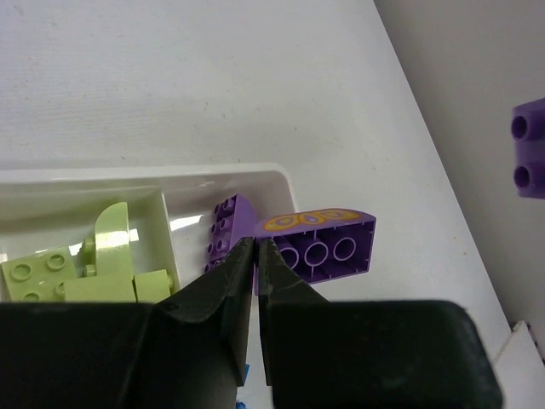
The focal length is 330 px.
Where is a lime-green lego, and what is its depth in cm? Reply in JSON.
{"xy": [35, 277], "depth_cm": 17.5}
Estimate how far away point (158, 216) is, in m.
0.213
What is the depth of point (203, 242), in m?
0.259
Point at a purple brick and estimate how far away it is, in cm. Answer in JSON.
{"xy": [235, 219], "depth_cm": 24.2}
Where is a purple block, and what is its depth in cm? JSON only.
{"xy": [529, 115], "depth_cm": 10.0}
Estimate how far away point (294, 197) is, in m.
0.245
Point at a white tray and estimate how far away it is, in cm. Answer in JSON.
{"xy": [49, 208], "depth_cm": 18.2}
